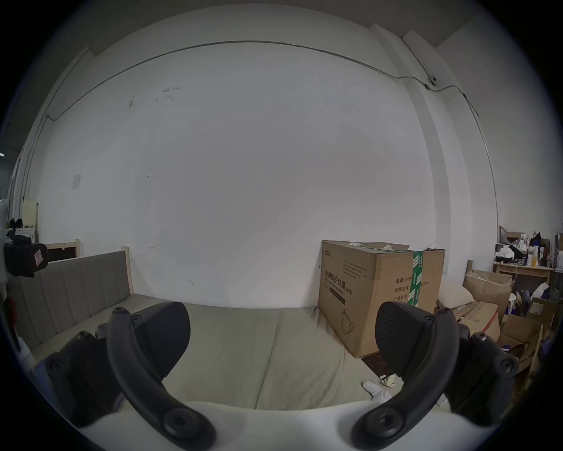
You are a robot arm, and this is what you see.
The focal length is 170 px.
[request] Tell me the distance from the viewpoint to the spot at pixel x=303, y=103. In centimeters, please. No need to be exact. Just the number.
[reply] 115
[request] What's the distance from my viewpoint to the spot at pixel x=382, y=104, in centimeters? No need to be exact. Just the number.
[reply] 123
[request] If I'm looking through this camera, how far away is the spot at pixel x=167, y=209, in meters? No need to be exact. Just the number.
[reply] 1.02
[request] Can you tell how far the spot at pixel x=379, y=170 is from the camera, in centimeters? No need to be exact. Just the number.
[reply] 122
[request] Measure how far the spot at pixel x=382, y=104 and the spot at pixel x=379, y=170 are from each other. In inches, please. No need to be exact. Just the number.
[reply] 32
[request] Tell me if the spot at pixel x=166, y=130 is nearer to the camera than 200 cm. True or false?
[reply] true
